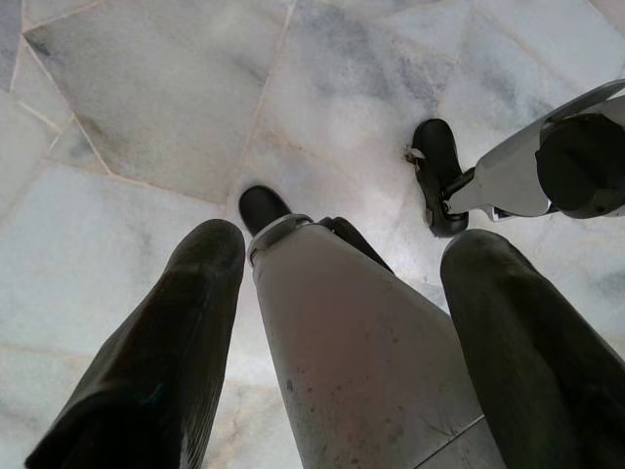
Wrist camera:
**Need depth of point <310, 99> from the camera.
Options: 0.893 m | 0.415 m | 0.283 m | 0.609 m**
0.609 m

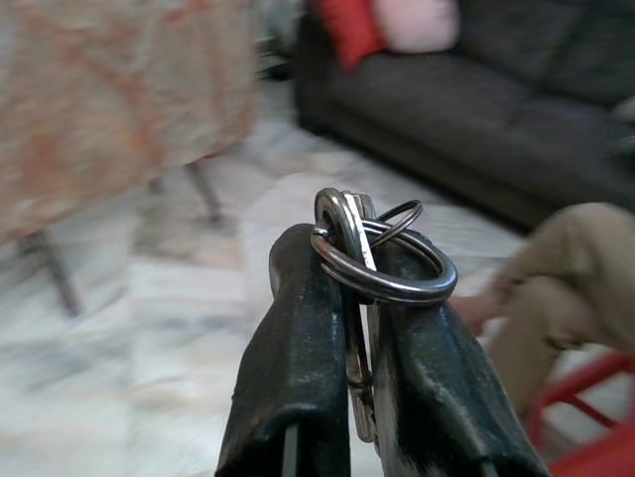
**Need depth of point <108, 394> from the camera.
Options: 1.855 m | 0.849 m**
0.849 m

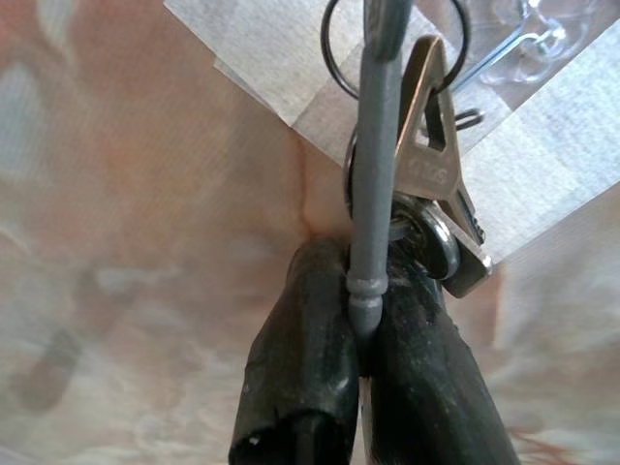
**Need depth of point <530, 188> from the camera.
Options: 0.038 m | 0.095 m | 0.061 m**
0.095 m

